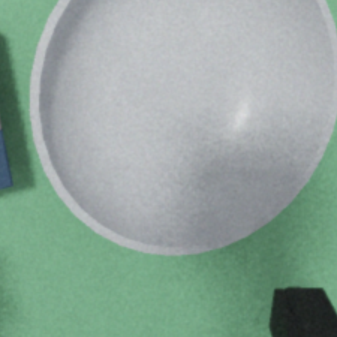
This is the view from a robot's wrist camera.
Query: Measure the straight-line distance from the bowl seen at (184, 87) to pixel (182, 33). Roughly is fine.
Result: 2 centimeters
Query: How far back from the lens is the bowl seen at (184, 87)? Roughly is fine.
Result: 29 centimeters
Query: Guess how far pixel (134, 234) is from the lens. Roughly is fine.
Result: 26 centimeters
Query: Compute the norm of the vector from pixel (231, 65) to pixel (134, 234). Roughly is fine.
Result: 8 centimeters
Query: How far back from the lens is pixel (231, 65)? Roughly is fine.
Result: 29 centimeters
